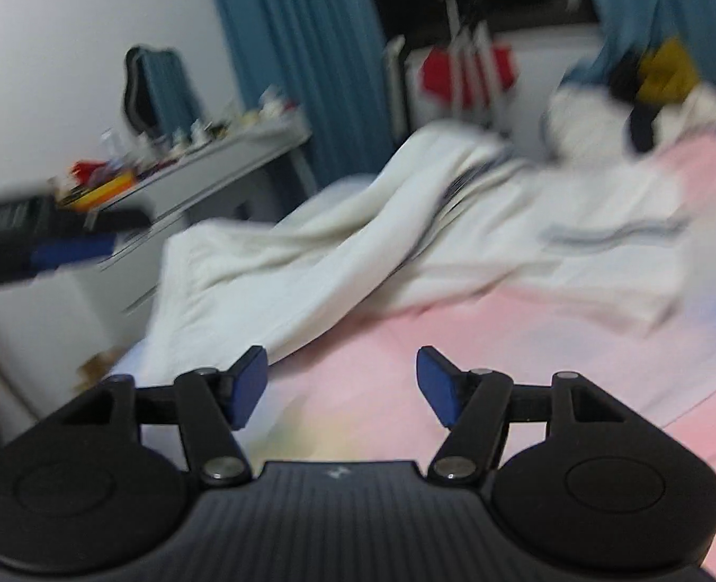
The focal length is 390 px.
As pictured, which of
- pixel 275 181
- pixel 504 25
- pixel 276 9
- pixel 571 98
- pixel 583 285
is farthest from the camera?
pixel 275 181

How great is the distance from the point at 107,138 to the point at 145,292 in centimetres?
66.1

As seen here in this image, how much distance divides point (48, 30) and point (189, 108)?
0.849 m

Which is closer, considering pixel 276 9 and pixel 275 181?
pixel 276 9

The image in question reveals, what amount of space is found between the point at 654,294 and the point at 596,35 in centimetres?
140.1

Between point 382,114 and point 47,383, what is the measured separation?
193.4 centimetres

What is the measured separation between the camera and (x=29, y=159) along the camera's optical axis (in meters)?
1.099

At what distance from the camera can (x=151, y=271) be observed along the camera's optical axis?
123.0 cm

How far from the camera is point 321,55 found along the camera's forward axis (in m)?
1.672

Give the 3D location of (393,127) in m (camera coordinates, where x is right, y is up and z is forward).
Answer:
(0.161, 0.718, 1.636)

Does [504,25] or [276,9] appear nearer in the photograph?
[504,25]

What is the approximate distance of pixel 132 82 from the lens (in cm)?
138.6

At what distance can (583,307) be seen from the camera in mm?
329

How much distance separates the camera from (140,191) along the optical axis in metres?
1.163

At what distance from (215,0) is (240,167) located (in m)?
1.179

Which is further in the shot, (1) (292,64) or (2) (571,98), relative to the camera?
(1) (292,64)

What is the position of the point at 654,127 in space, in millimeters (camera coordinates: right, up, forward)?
(799, 416, 764)

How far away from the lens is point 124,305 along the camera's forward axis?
3.768 ft

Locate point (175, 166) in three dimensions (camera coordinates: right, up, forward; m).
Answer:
(-0.671, 0.451, 1.285)

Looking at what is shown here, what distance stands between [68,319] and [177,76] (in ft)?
4.113

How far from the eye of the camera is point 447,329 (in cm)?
37.7

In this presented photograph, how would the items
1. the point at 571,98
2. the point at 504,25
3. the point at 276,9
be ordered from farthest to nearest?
the point at 276,9, the point at 504,25, the point at 571,98

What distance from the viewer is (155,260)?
4.068 feet
